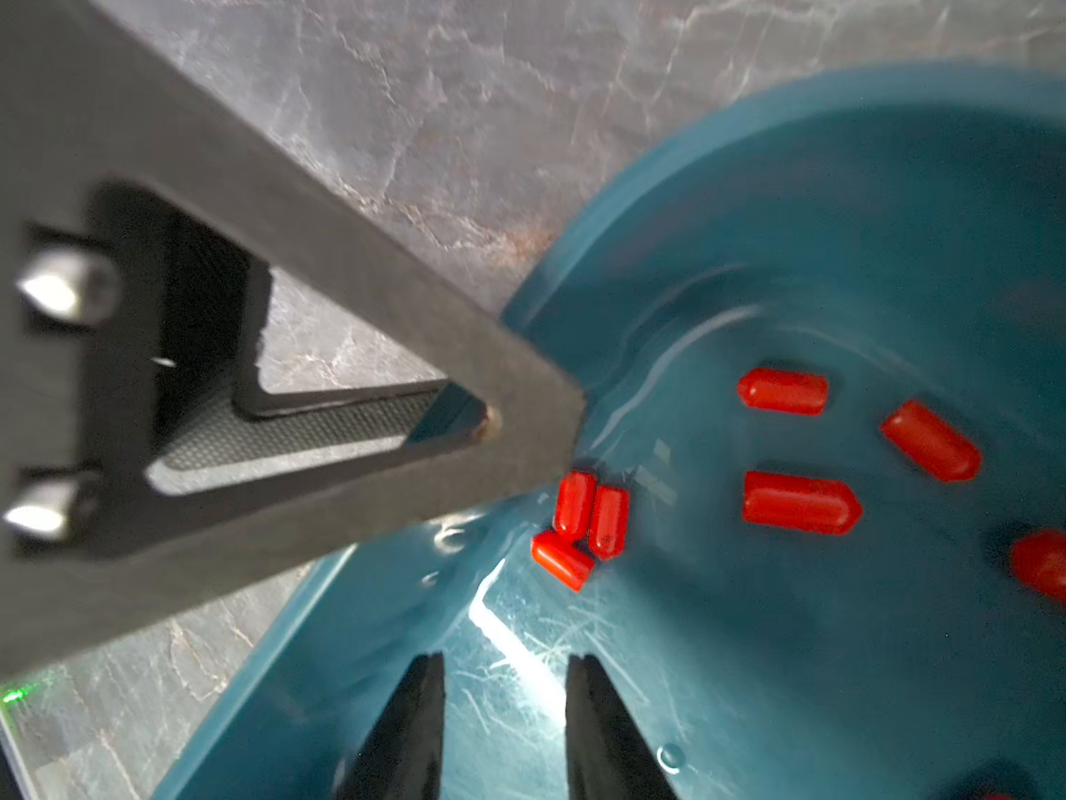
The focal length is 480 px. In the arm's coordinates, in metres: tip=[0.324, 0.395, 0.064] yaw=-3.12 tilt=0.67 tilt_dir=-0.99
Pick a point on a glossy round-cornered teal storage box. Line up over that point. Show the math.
Glossy round-cornered teal storage box: pixel (811, 658)
Going straight down, the gripper lands at: (563, 620)
Offset right in the image ≈ 0.060 m
Offset up in the image ≈ -0.001 m
Image right, in the arm's axes = (cos(yaw), sin(yaw)) = (cos(-3.12), sin(-3.12)) = (-1.000, -0.022)
Image up, in the arm's axes = (-sin(yaw), cos(yaw)) = (0.022, -1.000)
Move = offset right × image right + offset up × image up = 0.060 × (-1.000, -0.022) + (-0.001) × (0.022, -1.000) = (-0.060, 0.000) m
New position = tip + move = (0.324, 0.395) + (-0.060, 0.000) = (0.264, 0.395) m
Length of the move = √((-0.060)² + 0.000²) = 0.060 m
Lined up to begin with (within 0.02 m)? 0.060 ≥ 0.02, so no
